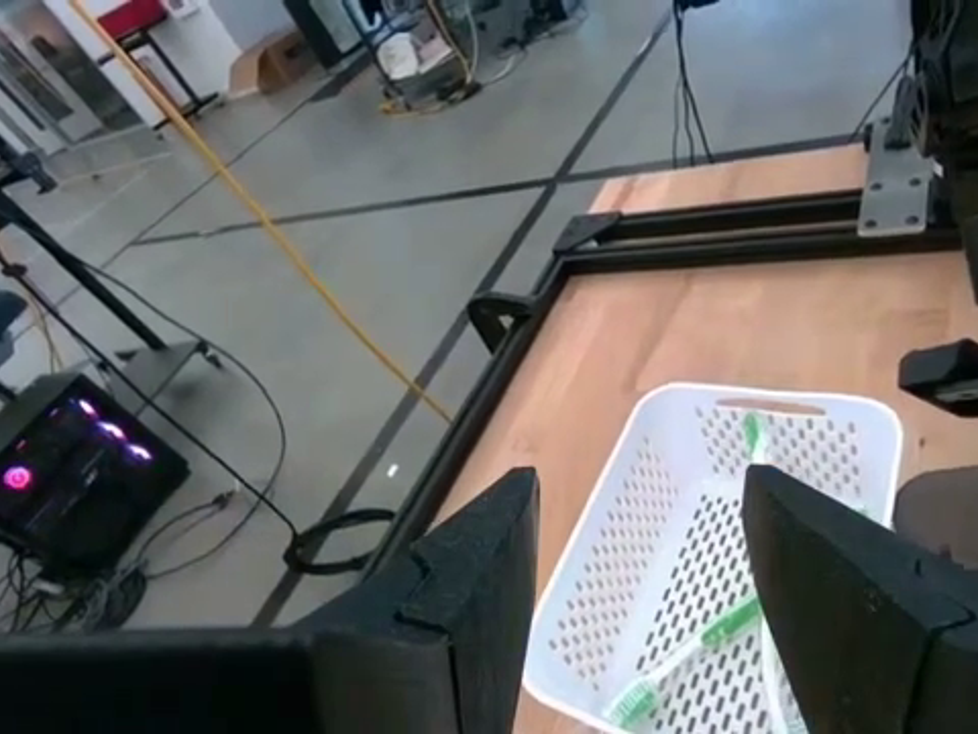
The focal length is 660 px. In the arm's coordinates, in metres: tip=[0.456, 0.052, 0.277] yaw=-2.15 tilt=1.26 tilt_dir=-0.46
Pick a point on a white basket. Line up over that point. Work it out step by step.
White basket: pixel (714, 551)
Going straight down, the gripper lands: below the image
Gap right in the image ≈ -0.015 m
Gap up in the image ≈ 0.167 m
Image right, in the arm's axes = (cos(yaw), sin(yaw)) = (cos(-2.15), sin(-2.15)) = (-0.547, -0.837)
Image up, in the arm's axes = (-sin(yaw), cos(yaw)) = (0.837, -0.547)
Move = gap right × image right + gap up × image up = -0.015 × (-0.547, -0.837) + 0.167 × (0.837, -0.547) = (0.148, -0.079) m
New position = tip + move = (0.456, 0.052) + (0.148, -0.079) = (0.604, -0.027) m
Distance to move = √(0.148² + (-0.079)²) = 0.168 m
Lined up to begin with (within 0.02 m)? 0.168 ≥ 0.02, so no
